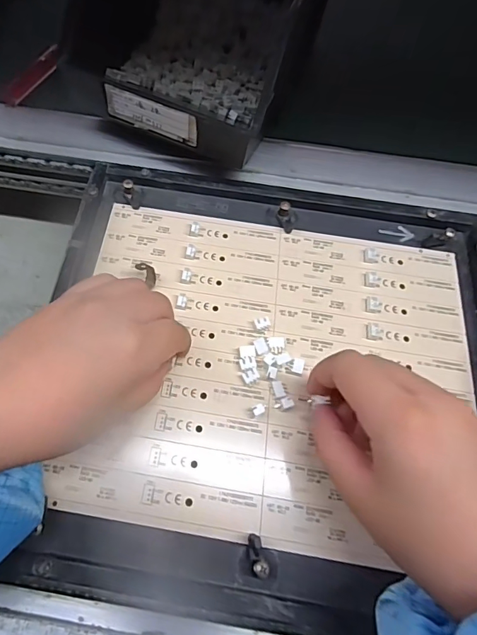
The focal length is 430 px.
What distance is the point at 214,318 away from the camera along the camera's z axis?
0.295 meters

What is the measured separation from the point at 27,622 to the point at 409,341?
10.82 inches

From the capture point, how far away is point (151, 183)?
12.70 inches

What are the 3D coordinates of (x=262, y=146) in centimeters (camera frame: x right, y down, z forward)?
(1.9, -14.3, 34.7)

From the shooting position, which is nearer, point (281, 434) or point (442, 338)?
point (281, 434)

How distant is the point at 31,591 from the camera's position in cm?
22.3

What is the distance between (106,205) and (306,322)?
0.172m

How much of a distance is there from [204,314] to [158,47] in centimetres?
26.5

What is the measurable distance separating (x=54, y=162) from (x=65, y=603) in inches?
11.77

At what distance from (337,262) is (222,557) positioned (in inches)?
8.10

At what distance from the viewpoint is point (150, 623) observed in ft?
0.743

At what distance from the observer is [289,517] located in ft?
0.849

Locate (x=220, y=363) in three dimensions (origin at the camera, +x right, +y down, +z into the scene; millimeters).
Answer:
(-13, 29, 283)

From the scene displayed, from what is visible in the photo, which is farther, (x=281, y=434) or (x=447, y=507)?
(x=281, y=434)

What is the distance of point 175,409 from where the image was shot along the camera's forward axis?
0.879 feet

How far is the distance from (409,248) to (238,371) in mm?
166

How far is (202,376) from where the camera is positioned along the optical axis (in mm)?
279

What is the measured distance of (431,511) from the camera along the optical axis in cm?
18.9

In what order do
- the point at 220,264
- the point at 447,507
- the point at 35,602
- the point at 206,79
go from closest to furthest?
the point at 447,507
the point at 35,602
the point at 220,264
the point at 206,79

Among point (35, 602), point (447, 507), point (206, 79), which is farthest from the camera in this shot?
point (206, 79)

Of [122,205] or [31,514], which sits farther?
[122,205]

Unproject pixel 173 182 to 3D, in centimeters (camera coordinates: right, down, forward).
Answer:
(-5.1, -10.7, 32.2)

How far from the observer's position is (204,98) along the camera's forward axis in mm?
350
